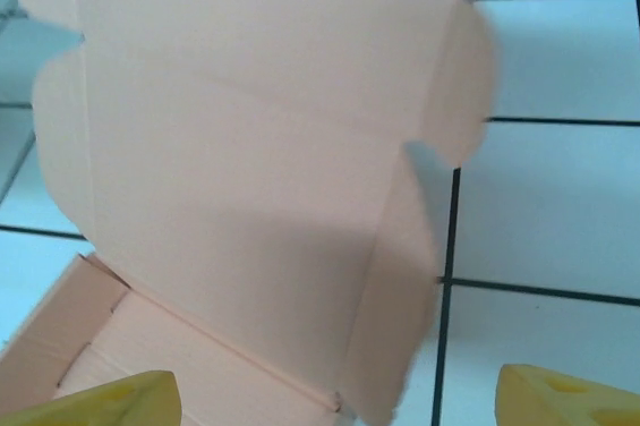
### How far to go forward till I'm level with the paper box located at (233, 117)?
About 8.4 centimeters.

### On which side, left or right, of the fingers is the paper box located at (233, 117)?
Left.

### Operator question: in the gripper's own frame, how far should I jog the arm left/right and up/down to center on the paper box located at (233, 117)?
Left 3.4 centimeters, then up 3.8 centimeters.

